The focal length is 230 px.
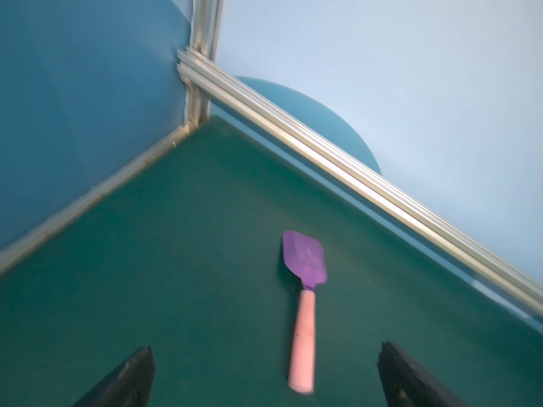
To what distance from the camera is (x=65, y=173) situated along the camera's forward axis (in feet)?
0.866

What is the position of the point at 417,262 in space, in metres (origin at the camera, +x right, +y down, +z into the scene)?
(0.278, 0.106, 0.437)

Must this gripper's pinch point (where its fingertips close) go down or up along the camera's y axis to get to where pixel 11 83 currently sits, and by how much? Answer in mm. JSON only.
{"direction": "up", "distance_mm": 156}

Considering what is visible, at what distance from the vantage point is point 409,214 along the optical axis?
1.227 ft

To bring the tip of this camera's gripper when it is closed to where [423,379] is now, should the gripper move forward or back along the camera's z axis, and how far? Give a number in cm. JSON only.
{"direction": "back", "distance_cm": 1.9}

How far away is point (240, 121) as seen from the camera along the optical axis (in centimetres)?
45.9

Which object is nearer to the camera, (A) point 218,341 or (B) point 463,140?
(A) point 218,341

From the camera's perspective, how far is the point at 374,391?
266mm

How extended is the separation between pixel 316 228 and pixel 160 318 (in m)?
0.261

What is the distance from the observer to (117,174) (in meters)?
0.311

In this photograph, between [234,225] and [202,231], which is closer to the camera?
[202,231]

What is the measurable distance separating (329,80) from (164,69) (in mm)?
250

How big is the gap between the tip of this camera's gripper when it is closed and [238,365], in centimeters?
17.6

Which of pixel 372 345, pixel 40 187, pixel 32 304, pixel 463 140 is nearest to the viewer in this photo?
pixel 32 304

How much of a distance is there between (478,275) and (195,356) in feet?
1.615

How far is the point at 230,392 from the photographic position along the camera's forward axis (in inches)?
8.35

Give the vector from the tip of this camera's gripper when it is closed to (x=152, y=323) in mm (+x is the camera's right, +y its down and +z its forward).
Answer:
(-120, 57, 134)

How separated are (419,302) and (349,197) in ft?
0.680

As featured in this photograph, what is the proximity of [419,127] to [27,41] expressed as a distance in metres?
0.448

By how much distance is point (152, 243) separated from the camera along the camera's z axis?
0.271m

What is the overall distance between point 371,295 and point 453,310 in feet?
0.595

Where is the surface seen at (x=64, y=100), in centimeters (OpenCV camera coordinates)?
(-21.9, -10.1, 24.4)

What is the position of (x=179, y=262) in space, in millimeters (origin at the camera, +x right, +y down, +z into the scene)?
(-113, 68, 270)

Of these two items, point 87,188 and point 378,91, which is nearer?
point 87,188

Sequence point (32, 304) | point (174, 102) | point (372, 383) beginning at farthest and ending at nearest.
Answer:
point (174, 102)
point (372, 383)
point (32, 304)

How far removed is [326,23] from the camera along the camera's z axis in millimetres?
330

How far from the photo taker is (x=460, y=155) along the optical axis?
34.8 cm
